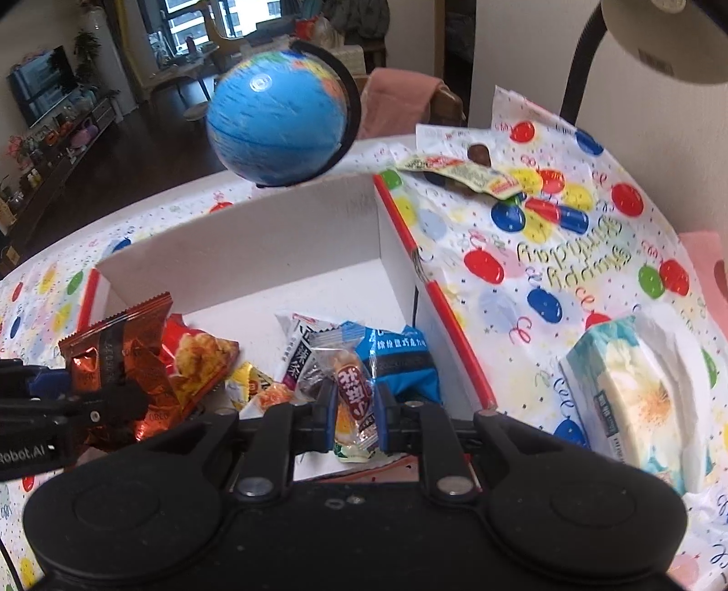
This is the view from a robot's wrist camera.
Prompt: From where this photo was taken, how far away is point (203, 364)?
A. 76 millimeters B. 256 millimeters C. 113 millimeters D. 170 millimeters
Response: B

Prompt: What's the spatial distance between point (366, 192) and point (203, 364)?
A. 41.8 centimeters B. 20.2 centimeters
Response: B

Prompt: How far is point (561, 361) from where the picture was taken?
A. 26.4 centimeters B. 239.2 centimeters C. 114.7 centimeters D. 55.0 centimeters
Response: A

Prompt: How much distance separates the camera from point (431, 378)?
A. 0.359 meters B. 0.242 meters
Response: B

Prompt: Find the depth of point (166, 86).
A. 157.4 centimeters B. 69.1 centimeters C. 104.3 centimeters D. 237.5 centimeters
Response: D

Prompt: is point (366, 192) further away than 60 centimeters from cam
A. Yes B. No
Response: B

